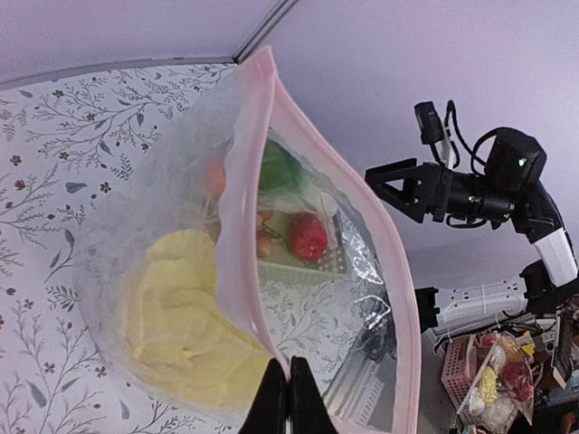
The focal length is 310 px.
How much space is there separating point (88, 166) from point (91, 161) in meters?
0.011

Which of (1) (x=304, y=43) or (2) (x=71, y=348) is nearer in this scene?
(2) (x=71, y=348)

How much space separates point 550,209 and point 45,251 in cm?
64.1

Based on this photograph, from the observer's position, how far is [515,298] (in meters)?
0.456

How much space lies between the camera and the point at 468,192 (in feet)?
1.108

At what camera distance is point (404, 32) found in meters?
0.579

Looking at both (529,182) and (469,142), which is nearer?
(529,182)

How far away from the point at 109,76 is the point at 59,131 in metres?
0.166

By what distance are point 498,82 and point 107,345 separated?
2.689 ft

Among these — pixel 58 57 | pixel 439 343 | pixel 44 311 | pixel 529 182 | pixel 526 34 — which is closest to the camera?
pixel 44 311

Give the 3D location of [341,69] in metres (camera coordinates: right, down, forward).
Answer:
(0.134, -0.352, 0.691)

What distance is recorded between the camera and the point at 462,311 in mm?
514

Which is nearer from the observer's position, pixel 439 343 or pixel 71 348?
pixel 71 348

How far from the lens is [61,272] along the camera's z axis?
300 mm

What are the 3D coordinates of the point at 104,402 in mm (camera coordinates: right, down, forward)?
(-207, 216, 263)

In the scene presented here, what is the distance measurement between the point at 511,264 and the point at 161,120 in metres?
0.872

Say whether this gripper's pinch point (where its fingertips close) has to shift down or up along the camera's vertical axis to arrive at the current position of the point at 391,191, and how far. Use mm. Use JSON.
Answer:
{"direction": "up", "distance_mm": 77}

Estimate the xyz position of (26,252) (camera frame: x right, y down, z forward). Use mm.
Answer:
(-311, 47, 276)

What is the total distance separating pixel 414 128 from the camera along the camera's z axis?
65.6 cm

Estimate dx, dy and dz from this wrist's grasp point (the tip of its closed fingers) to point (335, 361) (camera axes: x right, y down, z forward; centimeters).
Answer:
(8.8, 21.7, 41.8)

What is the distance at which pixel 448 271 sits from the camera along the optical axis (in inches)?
29.61

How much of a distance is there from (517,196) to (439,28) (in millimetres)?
441

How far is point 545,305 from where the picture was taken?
41.6 cm

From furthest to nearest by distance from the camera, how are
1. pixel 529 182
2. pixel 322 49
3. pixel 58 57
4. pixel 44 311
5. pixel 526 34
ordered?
pixel 322 49, pixel 526 34, pixel 58 57, pixel 529 182, pixel 44 311

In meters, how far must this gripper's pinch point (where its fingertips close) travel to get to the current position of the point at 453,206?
0.333

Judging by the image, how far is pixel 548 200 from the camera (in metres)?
0.308

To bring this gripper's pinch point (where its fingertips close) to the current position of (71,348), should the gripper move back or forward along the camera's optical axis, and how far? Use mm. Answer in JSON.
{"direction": "forward", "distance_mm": 175}
